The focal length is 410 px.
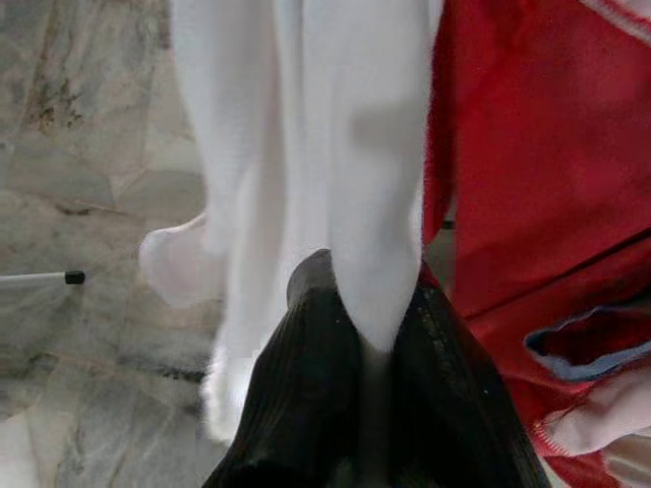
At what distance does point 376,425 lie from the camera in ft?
0.203

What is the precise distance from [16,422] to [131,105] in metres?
0.679

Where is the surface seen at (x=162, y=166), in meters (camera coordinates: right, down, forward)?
(-0.351, -0.160, 0.890)

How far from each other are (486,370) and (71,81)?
1186 mm

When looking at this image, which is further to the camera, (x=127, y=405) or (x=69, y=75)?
(x=69, y=75)

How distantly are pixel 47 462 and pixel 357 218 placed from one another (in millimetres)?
862

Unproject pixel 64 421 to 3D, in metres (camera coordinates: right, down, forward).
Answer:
(-0.448, 0.313, 0.708)

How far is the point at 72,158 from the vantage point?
902mm

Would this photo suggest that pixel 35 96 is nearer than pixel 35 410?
No

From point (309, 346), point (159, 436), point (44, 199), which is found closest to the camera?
point (309, 346)

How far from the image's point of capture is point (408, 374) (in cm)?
5.9

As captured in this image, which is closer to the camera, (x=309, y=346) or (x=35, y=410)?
(x=309, y=346)

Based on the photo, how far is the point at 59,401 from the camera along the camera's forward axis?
72.3 cm

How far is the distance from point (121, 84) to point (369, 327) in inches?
43.58

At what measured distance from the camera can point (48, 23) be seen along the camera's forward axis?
1.061 m

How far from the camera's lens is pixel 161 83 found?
97.6 cm

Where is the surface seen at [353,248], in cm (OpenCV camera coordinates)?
(0.5, 0.1, 6.5)

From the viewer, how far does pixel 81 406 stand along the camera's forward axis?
2.352ft

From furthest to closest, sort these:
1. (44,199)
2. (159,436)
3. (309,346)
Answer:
(44,199) > (159,436) > (309,346)

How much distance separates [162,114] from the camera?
942mm

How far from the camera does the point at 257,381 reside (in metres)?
0.060

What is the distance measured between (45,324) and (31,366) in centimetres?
7.6

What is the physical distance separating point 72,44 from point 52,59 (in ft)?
0.210
